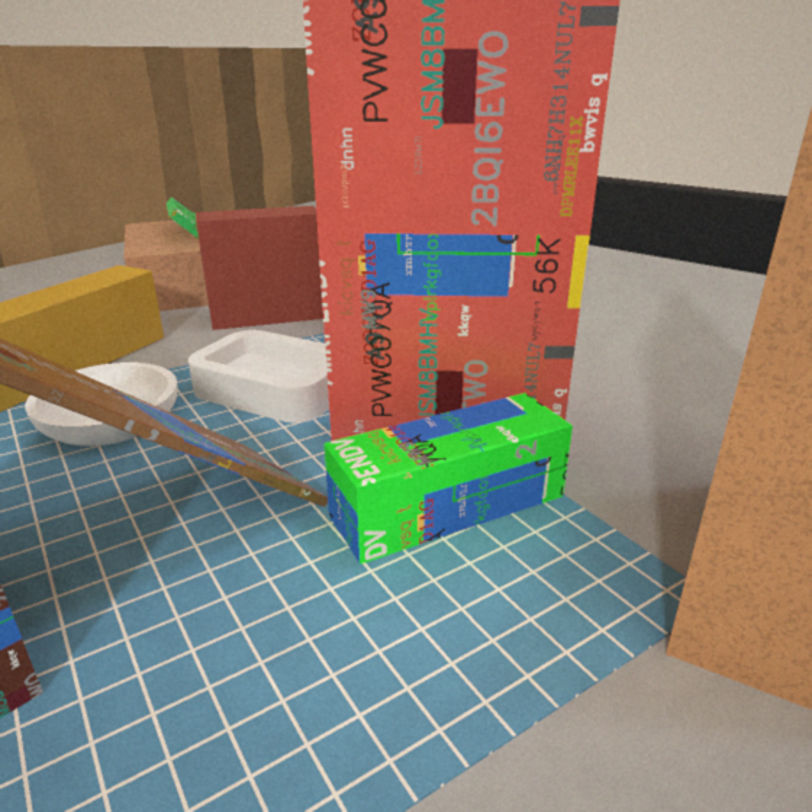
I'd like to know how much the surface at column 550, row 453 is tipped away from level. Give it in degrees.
Approximately 90 deg.
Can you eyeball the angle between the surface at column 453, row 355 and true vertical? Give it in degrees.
Approximately 0 deg.
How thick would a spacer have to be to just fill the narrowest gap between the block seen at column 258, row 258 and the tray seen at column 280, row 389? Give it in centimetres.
Approximately 6.0cm.
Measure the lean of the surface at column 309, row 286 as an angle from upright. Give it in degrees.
Approximately 0 deg.
